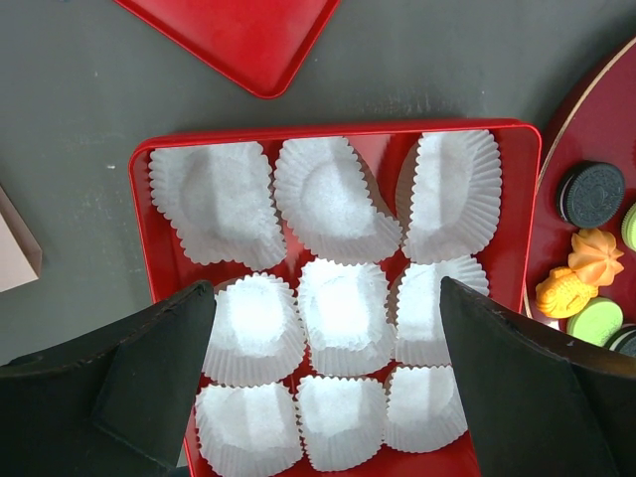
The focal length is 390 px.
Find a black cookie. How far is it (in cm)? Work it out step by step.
Location: (590, 196)
Edges: (576, 226), (604, 163)
Span in the image = sqrt((604 - 576)^2 + (226 - 163)^2) = 69 px
Actual span: about 4.4 cm
Depth = focal length * actual span / span in the image = 390 * 4.4 / 69 = 24.9 cm
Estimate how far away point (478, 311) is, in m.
0.111
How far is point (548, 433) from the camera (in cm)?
7.5
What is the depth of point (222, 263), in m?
0.246
